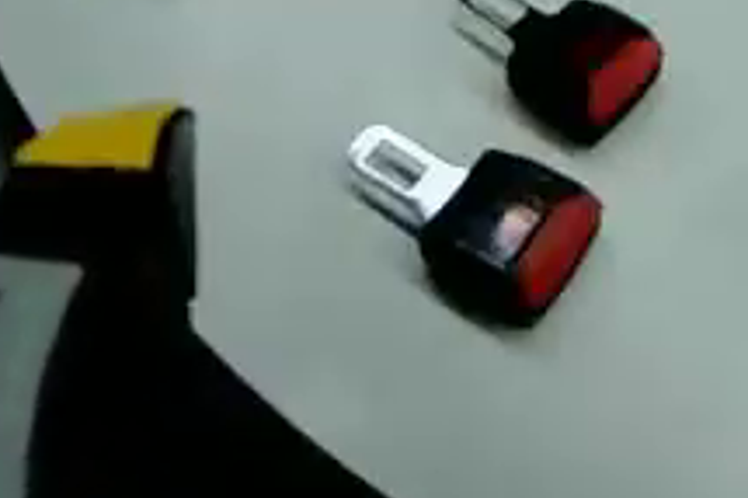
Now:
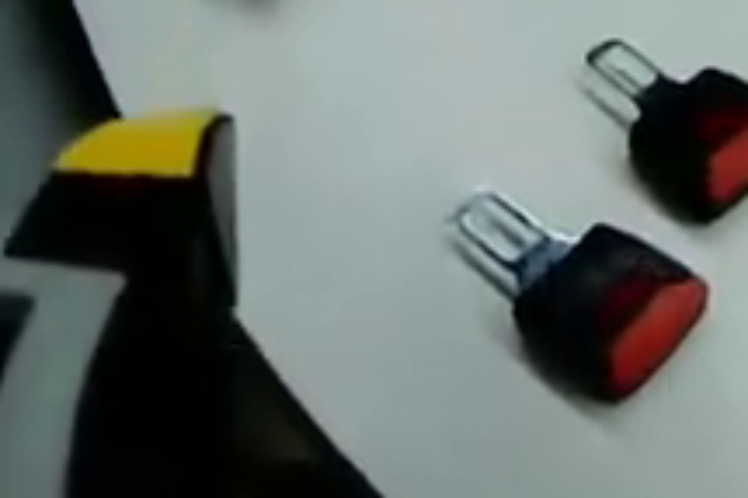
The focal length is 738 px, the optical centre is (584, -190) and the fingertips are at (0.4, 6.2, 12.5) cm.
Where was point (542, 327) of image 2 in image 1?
[447, 258]
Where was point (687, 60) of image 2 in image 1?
out of view
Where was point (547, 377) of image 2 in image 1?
[457, 306]
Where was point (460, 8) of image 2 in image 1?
out of view
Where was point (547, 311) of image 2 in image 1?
[450, 242]
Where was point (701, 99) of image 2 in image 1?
[572, 28]
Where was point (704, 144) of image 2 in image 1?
[580, 71]
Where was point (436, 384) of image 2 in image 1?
[348, 323]
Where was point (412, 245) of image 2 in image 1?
[307, 186]
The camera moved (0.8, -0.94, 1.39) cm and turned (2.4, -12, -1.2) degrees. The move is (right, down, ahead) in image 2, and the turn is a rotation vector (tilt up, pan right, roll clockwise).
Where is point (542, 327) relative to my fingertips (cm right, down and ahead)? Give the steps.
In image 1: (447, 258)
Lens distortion: too large to triangulate
Depth by eye ≈ 18.7 cm
Right of the camera ≈ -1.3 cm
Down from the camera ≈ 16.0 cm
Offset = (right, down, depth) - fingertips = (-1.3, 16.0, 18.7) - (0.4, 6.2, 12.5) = (-1.7, 9.8, 6.2) cm
Between the fingers? no
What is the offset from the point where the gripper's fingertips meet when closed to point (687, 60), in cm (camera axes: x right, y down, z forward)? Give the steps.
In image 1: out of view, so can't triangulate
Depth by eye ≈ 30.6 cm
Right of the camera ≈ 4.4 cm
Down from the camera ≈ 10.9 cm
Offset = (right, down, depth) - fingertips = (4.4, 10.9, 30.6) - (0.4, 6.2, 12.5) = (4.0, 4.7, 18.1) cm
Between the fingers? no
